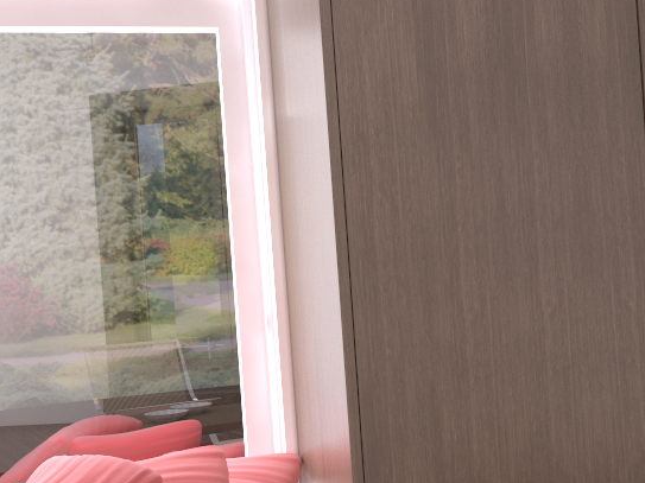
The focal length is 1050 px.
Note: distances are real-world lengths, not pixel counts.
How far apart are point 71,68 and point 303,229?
2.53 feet

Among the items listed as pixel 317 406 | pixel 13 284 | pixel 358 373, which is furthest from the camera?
pixel 13 284

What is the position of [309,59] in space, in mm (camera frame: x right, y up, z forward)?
(-26, 380, 2230)

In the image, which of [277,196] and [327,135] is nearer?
[327,135]

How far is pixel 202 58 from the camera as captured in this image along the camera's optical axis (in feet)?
9.13

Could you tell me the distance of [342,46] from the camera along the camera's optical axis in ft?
6.93

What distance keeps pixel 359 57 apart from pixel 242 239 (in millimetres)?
787

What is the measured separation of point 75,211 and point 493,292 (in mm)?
1123

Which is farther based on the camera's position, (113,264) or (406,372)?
(113,264)

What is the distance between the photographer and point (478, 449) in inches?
83.7

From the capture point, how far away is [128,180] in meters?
2.73

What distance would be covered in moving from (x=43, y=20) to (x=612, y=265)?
1.51 m

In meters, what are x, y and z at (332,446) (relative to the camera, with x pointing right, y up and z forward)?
(0.02, -0.44, 2.24)

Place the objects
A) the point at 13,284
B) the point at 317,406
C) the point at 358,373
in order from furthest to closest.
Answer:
the point at 13,284 → the point at 317,406 → the point at 358,373

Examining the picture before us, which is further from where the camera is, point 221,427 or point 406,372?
point 221,427

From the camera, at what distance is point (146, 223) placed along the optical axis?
2.73 meters

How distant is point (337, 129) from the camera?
6.89ft

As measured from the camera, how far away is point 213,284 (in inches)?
108

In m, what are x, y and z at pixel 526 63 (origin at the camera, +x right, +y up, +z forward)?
(0.43, 0.37, 2.19)

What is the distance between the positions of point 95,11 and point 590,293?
142 cm

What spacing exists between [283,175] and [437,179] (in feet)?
1.92

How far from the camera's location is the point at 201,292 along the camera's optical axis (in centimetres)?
275

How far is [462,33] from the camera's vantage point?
217 centimetres
